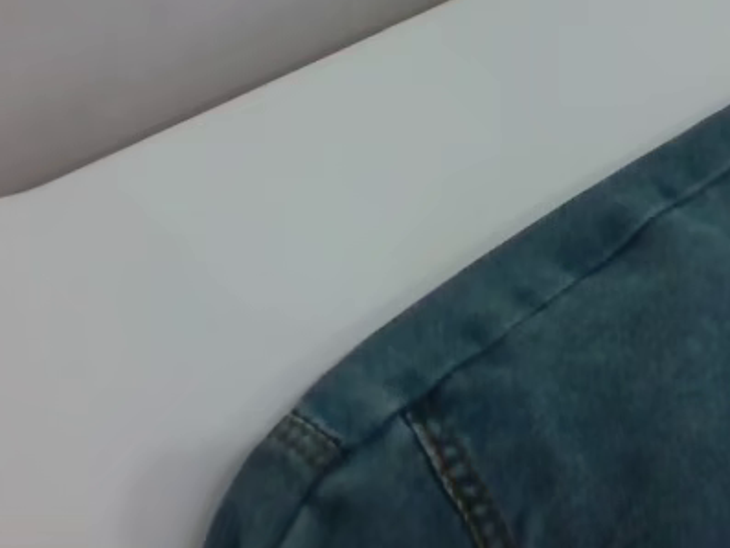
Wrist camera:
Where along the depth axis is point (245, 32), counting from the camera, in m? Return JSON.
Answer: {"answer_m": 0.424}
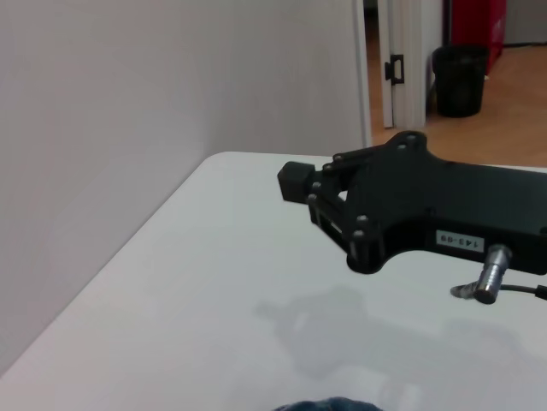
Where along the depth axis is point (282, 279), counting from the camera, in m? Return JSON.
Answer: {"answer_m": 0.470}
